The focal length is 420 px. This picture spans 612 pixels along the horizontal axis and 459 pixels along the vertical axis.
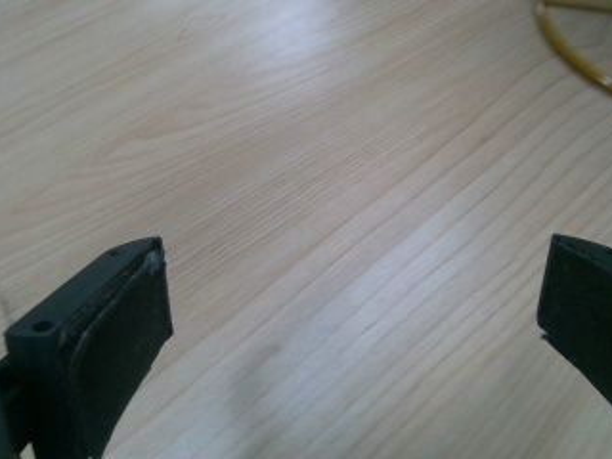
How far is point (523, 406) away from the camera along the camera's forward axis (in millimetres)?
139

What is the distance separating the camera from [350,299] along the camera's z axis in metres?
0.161

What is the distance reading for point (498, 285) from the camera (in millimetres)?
160

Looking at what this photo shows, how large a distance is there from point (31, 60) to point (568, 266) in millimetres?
282

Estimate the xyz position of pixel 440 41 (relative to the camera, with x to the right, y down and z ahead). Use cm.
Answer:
(7.4, -10.4, 22.7)

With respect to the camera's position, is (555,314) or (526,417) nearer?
(555,314)

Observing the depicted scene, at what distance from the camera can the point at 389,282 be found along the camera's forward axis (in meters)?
0.163

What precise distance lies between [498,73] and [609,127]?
0.058m

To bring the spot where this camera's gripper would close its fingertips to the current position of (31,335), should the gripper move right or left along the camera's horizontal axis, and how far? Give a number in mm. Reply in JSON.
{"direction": "left", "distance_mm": 49}

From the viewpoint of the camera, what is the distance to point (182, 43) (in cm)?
23.9

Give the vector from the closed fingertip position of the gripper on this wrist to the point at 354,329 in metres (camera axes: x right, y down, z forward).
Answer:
(0.008, 0.030, 0.042)

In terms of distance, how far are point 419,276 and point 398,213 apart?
30mm

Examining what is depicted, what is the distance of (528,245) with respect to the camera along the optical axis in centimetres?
16.7

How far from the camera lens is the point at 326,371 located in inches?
5.84

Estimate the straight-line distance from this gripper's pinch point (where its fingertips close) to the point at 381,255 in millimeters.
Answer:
59

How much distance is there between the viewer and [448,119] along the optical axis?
0.659 feet

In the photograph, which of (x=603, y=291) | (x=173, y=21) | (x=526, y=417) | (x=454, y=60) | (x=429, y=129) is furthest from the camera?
(x=173, y=21)

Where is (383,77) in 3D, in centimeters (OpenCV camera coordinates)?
(4.0, -8.0, 21.7)

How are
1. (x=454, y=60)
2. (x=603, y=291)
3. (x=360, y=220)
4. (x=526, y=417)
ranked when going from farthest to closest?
1. (x=454, y=60)
2. (x=360, y=220)
3. (x=526, y=417)
4. (x=603, y=291)

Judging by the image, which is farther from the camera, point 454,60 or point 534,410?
point 454,60

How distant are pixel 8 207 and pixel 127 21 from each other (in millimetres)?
133

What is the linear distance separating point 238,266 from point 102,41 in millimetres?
172

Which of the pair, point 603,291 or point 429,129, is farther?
point 429,129

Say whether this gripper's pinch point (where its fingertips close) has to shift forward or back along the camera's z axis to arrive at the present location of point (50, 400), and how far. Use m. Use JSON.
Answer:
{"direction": "back", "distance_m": 0.053}

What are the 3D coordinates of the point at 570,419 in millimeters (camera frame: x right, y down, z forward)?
(88, 63, 136)

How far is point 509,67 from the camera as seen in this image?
0.706 ft

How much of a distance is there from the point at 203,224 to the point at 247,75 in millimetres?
92
